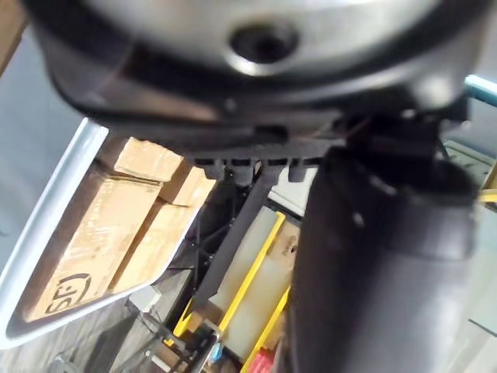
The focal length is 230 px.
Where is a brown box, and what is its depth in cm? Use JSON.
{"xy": [109, 206], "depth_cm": 38.6}
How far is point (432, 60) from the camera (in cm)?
4.0
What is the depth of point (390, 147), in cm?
4.7
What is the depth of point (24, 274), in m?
0.329
